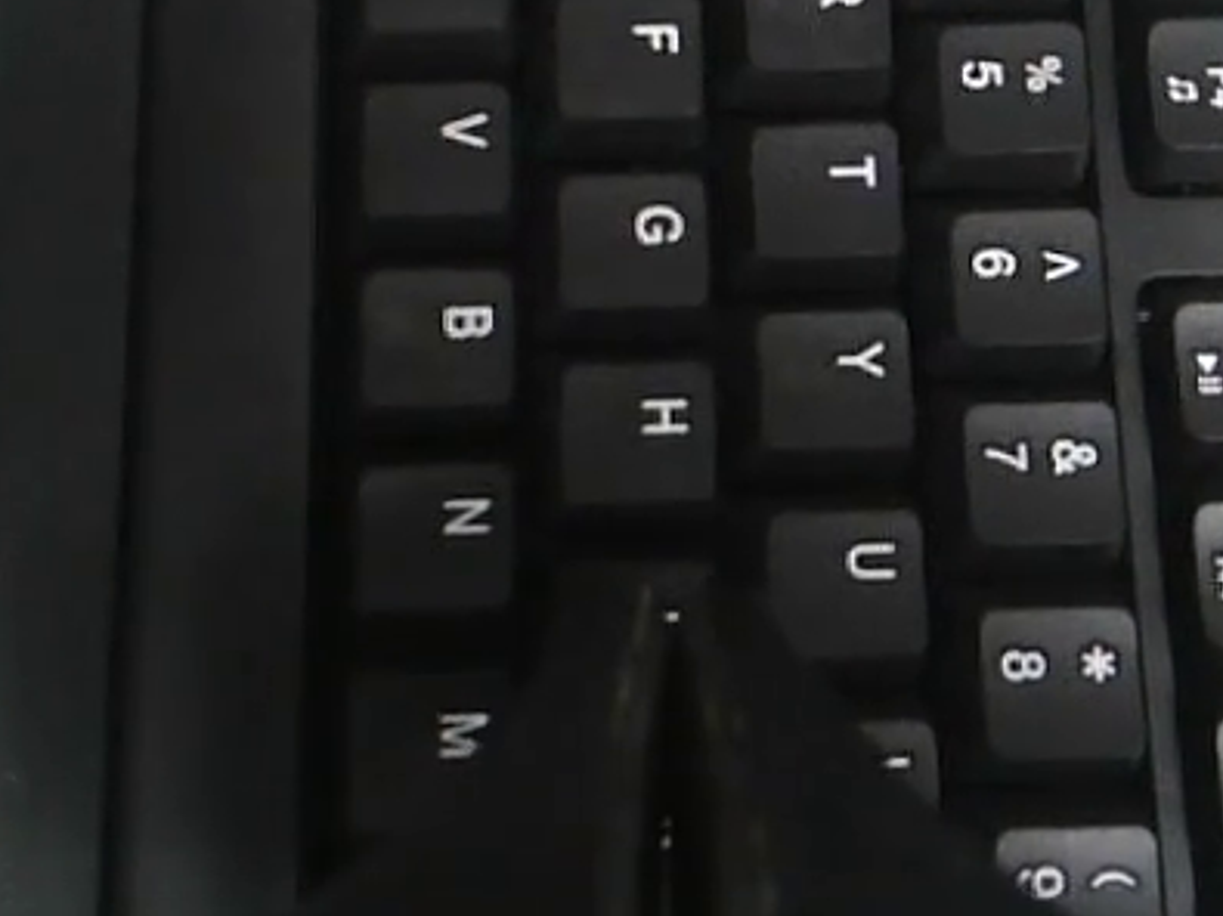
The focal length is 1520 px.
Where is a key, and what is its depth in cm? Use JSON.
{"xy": [438, 524], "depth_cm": 14.2}
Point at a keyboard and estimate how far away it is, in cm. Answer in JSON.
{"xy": [753, 122], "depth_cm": 15.3}
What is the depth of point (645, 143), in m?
0.152
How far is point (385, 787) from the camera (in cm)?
13.7
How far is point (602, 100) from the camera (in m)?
0.151
